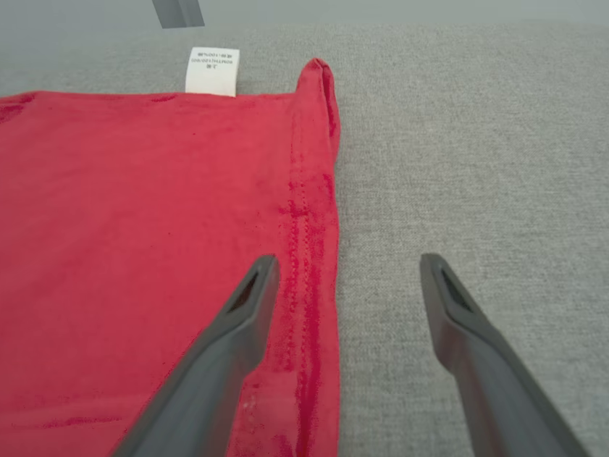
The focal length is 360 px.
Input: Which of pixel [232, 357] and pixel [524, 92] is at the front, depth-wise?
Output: Pixel [232, 357]
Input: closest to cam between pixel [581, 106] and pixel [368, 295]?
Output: Pixel [368, 295]
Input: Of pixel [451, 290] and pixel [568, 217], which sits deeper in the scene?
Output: Pixel [568, 217]
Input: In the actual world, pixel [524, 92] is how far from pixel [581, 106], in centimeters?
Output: 3.2 cm
